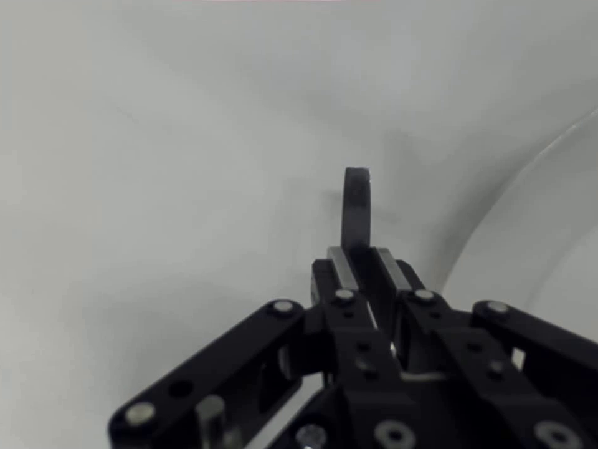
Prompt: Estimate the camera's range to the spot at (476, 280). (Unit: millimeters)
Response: 178

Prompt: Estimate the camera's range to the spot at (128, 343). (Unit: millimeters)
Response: 208

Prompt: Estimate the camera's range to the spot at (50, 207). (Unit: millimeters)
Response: 194

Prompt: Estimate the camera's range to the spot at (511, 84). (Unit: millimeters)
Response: 179

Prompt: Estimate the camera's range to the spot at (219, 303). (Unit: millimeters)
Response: 202

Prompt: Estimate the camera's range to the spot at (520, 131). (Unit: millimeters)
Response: 183

